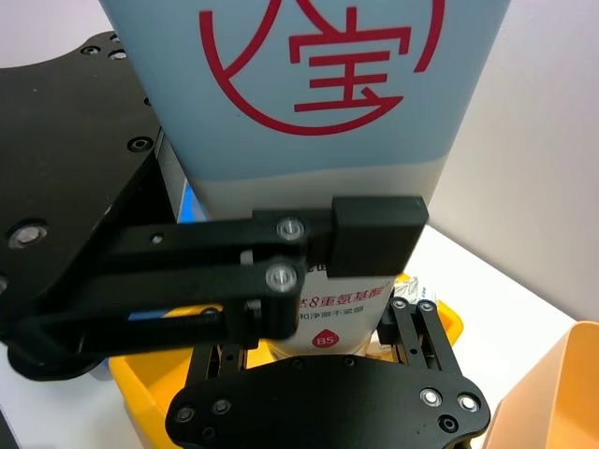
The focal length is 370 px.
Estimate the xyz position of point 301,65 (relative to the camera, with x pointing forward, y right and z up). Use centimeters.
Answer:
(6.3, 0.0, 2.7)

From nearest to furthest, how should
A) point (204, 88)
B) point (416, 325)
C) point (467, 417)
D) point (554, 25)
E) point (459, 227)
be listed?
point (204, 88), point (467, 417), point (416, 325), point (554, 25), point (459, 227)

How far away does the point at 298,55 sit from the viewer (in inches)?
2.44

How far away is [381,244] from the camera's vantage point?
87 mm

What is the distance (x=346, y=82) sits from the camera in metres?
0.067

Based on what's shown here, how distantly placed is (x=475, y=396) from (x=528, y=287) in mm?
452

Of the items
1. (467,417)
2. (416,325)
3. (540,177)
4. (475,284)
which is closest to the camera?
(467,417)

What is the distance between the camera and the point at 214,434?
0.097 metres

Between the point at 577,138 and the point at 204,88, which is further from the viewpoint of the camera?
the point at 577,138

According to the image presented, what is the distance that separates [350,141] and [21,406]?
0.351m

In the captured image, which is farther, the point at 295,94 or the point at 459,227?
the point at 459,227

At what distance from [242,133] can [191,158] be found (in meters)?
0.013

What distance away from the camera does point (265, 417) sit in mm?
102

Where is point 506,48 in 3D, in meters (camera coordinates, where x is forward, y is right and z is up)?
(0.382, 0.216, 0.185)

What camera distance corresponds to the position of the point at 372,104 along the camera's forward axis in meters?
0.070

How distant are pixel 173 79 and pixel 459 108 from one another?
56 mm

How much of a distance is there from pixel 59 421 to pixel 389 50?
13.87 inches

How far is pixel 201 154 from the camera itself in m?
0.075

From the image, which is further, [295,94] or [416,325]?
[416,325]

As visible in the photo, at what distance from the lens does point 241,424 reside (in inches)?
3.94

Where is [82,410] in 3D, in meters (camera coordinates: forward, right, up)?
(0.291, -0.175, -0.149)

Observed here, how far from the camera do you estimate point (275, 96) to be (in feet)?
0.220

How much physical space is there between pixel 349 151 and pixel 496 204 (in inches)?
17.83
